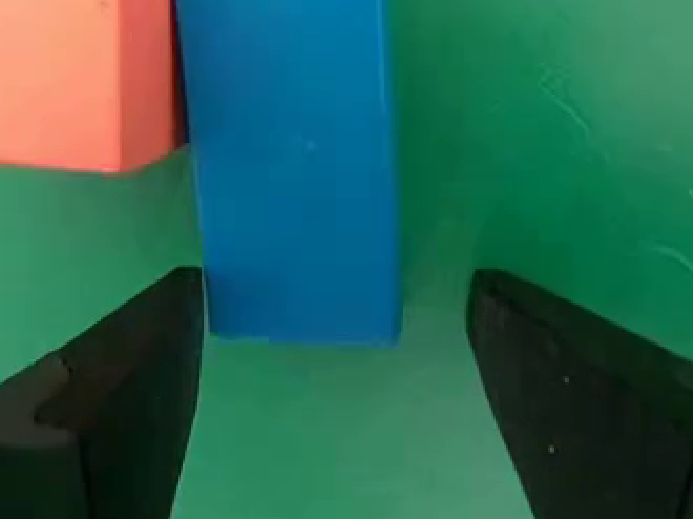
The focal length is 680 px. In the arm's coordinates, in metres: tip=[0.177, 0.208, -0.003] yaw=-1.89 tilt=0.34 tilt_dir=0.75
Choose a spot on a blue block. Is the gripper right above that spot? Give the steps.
Blue block: at (290, 133)
Where the gripper would land: (337, 292)
Offset right in the picture ≈ -0.004 m
Offset up in the picture ≈ 0.027 m
Picture right, in the arm's axes = (cos(yaw), sin(yaw)) = (cos(-1.89), sin(-1.89)) = (-0.314, -0.949)
Picture up, in the arm's axes = (-sin(yaw), cos(yaw)) = (0.949, -0.314)
Move = offset right · picture right + offset up · picture up = -0.004 · (-0.314, -0.949) + 0.027 · (0.949, -0.314) = (0.027, -0.005) m
Goal = tip + move = (0.177, 0.208) + (0.027, -0.005) = (0.204, 0.203) m
Length of the move = √(0.027² + (-0.005)²) = 0.027 m
Lined up (within 0.02 m)? 0.027 ≥ 0.02, so no
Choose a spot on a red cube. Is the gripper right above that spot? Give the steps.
Red cube: at (40, 53)
Where the gripper would land: (337, 292)
Offset right in the picture ≈ -0.032 m
Offset up in the picture ≈ 0.038 m
Picture right, in the arm's axes = (cos(yaw), sin(yaw)) = (cos(-1.89), sin(-1.89)) = (-0.314, -0.949)
Picture up, in the arm's axes = (-sin(yaw), cos(yaw)) = (0.949, -0.314)
Move = offset right · picture right + offset up · picture up = -0.032 · (-0.314, -0.949) + 0.038 · (0.949, -0.314) = (0.046, 0.018) m
Goal = tip + move = (0.177, 0.208) + (0.046, 0.018) = (0.223, 0.226) m
Length of the move = √(0.046² + 0.018²) = 0.049 m
Lined up (within 0.02 m)? 0.049 ≥ 0.02, so no
